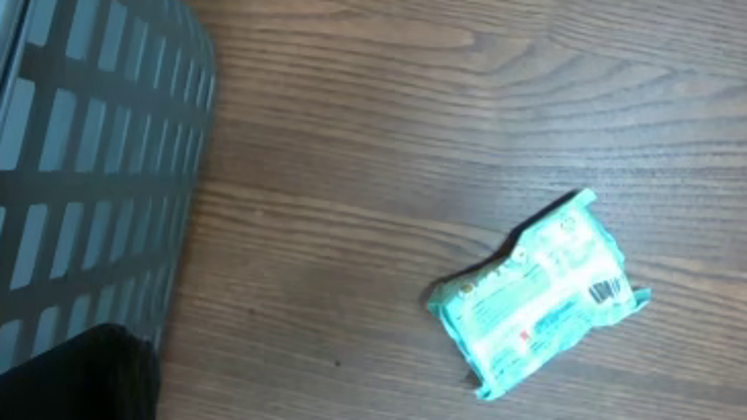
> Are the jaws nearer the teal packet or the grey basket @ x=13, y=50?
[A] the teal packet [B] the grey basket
B
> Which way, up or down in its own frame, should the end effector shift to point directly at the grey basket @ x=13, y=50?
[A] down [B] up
B
